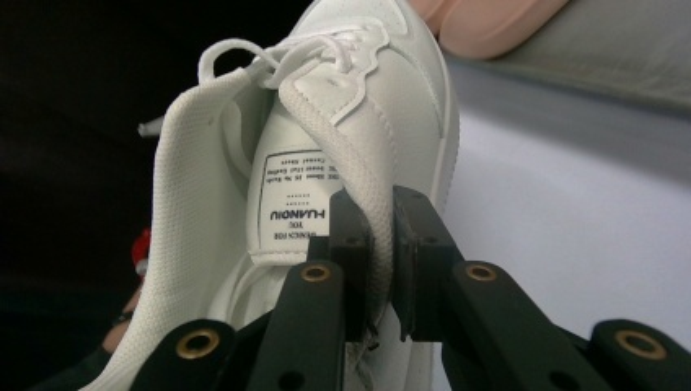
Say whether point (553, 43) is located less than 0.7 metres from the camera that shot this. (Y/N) Y
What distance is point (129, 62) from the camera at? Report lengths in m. about 1.074 metres
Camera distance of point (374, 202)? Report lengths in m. about 0.094 metres
